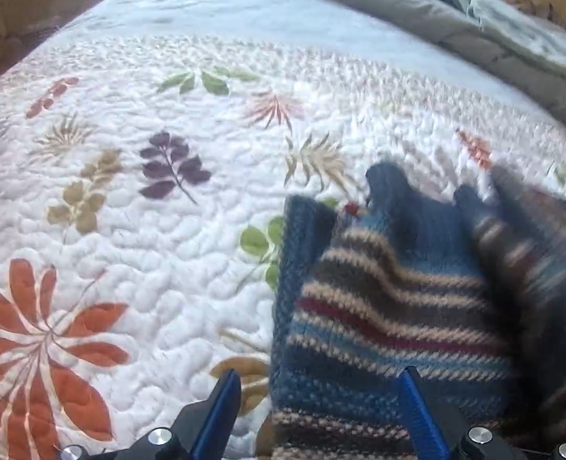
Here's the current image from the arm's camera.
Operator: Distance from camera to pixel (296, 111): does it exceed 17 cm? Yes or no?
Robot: Yes.
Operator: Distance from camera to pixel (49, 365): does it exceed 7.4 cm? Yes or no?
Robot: Yes.
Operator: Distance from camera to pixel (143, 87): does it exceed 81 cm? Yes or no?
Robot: No.
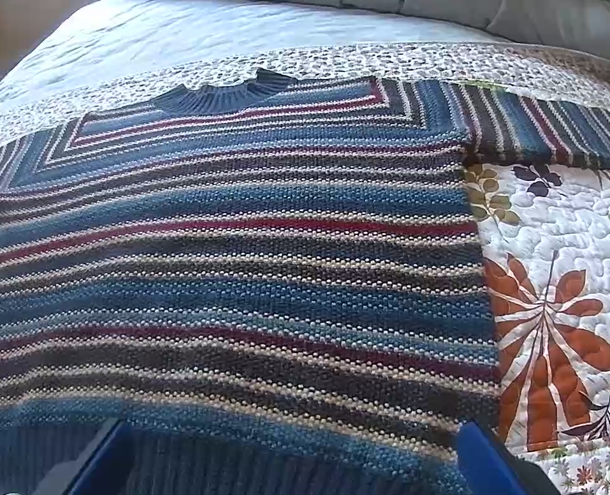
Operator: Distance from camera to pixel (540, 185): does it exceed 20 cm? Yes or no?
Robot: Yes.
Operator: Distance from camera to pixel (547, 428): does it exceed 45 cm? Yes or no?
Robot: No.
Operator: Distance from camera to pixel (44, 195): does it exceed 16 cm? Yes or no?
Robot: Yes.
